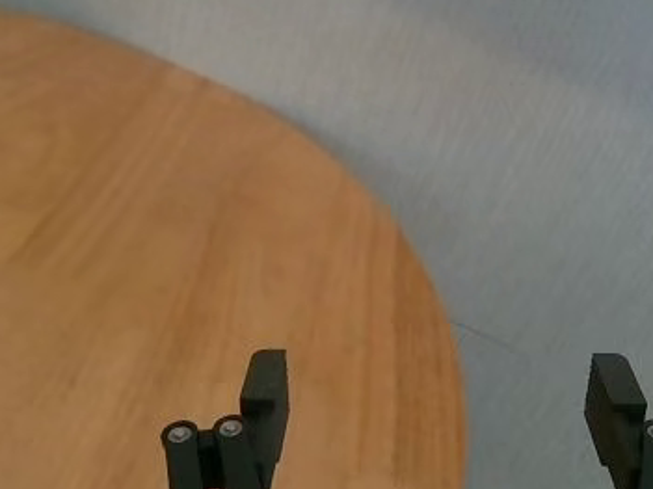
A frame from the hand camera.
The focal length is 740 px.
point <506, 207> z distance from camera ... 56.4 cm
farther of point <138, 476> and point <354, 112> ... point <354, 112>
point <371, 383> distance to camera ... 37.0 cm
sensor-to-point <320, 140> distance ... 59.2 cm
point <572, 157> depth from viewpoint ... 52.6 cm
